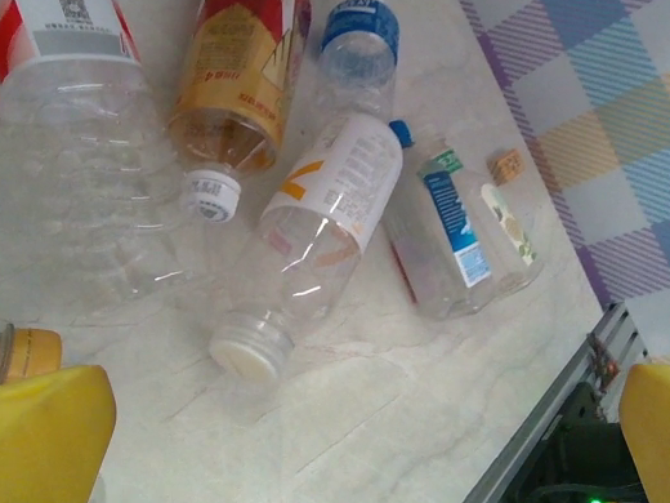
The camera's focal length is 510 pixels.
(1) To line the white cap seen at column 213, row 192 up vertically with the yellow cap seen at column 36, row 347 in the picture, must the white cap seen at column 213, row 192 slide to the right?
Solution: no
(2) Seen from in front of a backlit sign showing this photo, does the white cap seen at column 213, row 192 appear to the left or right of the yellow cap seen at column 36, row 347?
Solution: right
